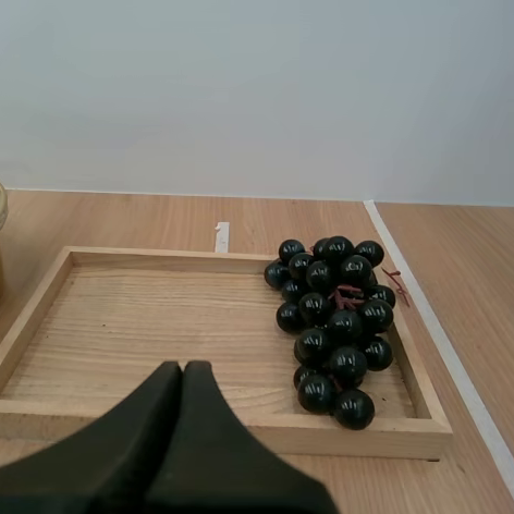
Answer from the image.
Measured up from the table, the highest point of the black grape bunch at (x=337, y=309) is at 64 millimetres.
